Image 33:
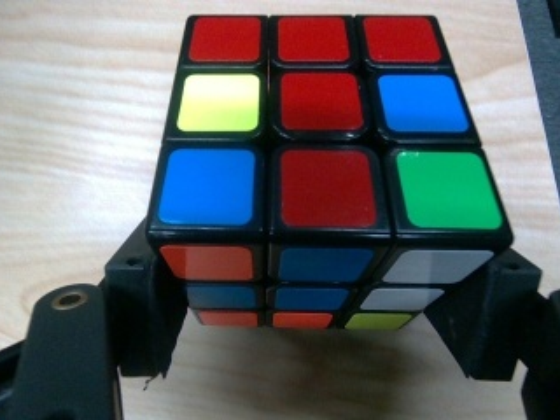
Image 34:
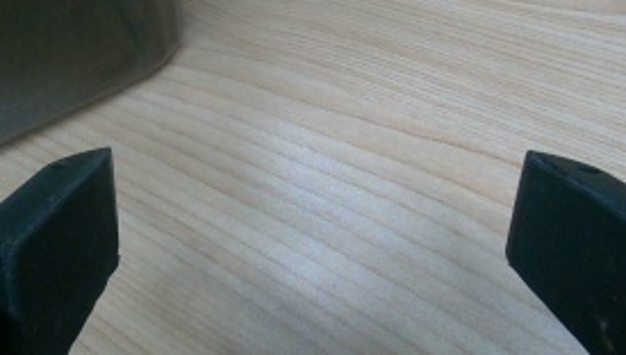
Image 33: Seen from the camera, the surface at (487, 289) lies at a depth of 0.067 m.
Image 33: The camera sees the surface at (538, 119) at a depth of 0.145 m.
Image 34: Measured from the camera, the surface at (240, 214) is 0.145 m away.
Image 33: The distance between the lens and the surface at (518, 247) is 0.123 m.
